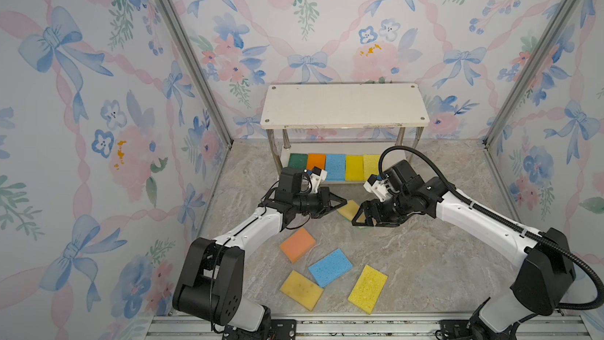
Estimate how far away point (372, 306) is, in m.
0.793
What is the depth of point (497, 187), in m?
1.097
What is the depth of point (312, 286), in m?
0.822
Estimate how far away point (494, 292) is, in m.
0.832
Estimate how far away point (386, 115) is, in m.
0.817
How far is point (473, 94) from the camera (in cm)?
108.1
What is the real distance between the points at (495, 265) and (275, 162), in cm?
80.2
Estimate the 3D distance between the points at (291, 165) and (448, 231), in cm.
62.2
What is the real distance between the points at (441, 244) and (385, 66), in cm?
66.5
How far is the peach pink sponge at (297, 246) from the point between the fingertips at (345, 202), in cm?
23.2
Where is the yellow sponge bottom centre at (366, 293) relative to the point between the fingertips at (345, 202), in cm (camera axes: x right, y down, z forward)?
6.3, 27.0, -2.8
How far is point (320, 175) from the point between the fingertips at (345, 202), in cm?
11.3
